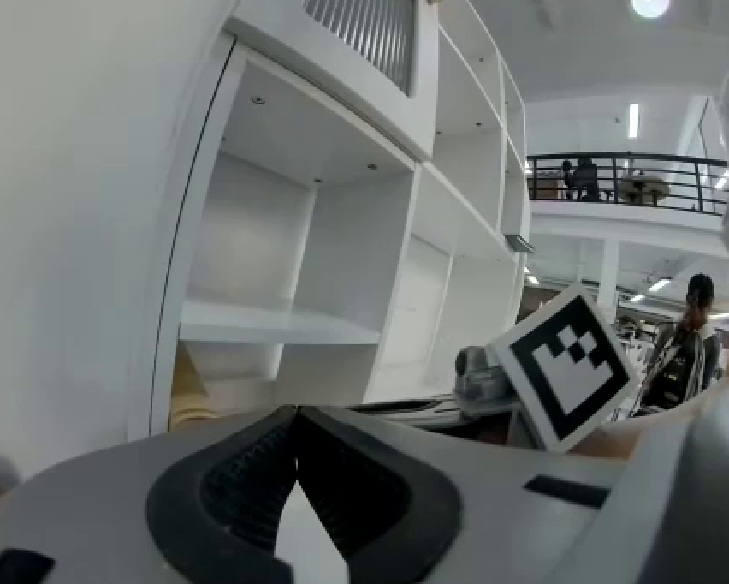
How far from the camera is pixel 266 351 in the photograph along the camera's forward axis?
0.493 metres

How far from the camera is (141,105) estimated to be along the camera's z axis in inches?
4.51

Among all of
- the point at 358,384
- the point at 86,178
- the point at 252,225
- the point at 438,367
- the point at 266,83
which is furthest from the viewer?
the point at 438,367

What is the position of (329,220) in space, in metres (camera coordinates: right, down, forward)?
(-0.061, -0.132, 0.458)

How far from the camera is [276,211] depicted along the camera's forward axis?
1.481ft

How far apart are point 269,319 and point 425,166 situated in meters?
0.304

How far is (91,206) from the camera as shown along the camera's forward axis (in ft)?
0.358

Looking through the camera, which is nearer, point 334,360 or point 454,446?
point 454,446

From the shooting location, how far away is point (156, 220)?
5.48 inches

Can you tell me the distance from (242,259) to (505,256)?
0.776m

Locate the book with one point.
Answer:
(189, 396)

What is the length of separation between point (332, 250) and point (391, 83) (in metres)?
0.271

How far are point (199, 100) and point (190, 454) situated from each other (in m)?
0.226

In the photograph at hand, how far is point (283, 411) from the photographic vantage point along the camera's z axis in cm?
9.7

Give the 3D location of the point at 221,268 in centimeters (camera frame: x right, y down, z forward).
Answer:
(-24.3, -4.1, 39.4)

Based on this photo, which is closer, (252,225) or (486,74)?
(252,225)

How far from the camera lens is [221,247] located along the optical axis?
0.387 meters

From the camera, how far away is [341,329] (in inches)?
12.45
